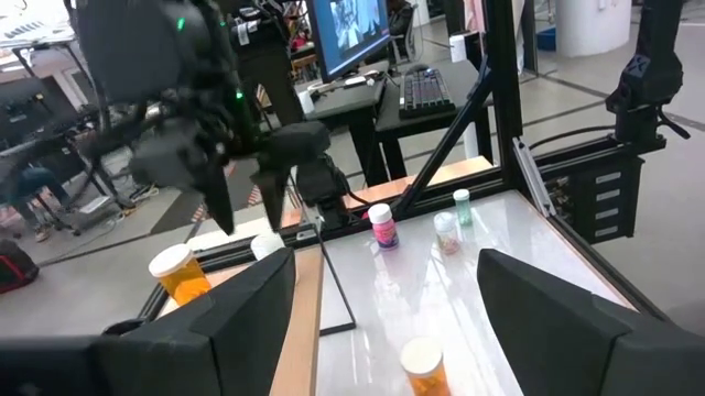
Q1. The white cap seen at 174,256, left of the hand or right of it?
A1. left

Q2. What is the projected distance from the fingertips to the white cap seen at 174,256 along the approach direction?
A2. 24.2cm

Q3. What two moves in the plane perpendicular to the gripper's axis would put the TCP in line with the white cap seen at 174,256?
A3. left: 20.6cm / down: 13.1cm

